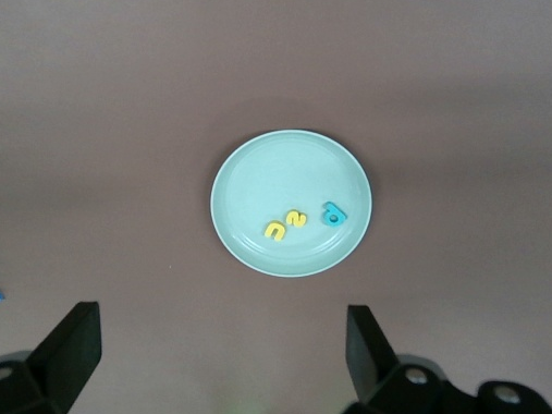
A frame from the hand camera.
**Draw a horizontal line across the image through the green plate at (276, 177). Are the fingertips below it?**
yes

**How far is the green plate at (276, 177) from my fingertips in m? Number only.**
0.370

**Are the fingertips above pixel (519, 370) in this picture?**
yes

